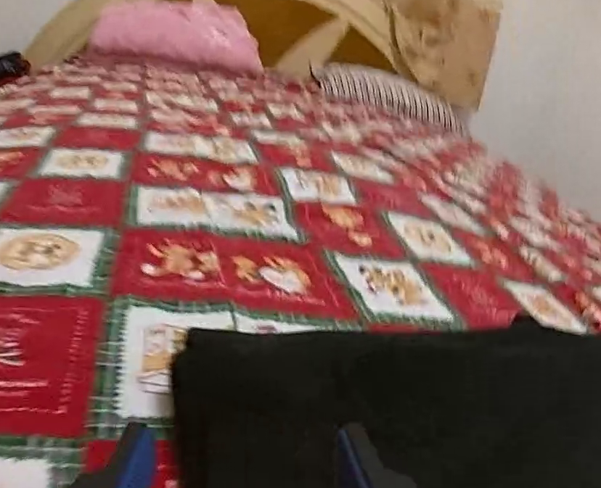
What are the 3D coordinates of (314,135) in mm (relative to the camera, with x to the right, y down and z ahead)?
(27, -190, 759)

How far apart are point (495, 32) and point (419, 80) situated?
1.819ft

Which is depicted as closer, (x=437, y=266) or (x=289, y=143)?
(x=437, y=266)

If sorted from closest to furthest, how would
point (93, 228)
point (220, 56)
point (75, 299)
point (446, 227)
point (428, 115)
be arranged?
point (75, 299)
point (93, 228)
point (446, 227)
point (220, 56)
point (428, 115)

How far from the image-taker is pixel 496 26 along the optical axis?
6.305 ft

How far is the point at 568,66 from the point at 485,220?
2.161m

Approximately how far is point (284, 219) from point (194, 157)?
6.50 inches

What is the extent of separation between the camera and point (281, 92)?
48.00 inches

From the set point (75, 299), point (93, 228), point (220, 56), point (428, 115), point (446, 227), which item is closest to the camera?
point (75, 299)

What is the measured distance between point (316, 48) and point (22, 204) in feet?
5.678

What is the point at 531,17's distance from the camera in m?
1.962

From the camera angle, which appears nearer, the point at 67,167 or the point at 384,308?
the point at 384,308

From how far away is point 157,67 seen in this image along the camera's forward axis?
128.2 cm

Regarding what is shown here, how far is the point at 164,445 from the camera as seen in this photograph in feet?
0.512

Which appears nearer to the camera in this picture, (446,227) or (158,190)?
(158,190)

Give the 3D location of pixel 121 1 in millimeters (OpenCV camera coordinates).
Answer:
(-662, -1010, 1490)

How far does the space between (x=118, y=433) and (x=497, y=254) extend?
44.6 cm

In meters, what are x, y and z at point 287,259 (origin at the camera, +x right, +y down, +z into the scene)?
(-0.010, 0.011, 0.327)

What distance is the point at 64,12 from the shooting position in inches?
56.71

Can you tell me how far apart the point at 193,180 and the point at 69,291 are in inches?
8.80

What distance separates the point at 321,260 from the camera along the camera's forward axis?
338 millimetres

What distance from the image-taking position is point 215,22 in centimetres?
139.6

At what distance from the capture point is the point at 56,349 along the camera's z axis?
18.1 cm
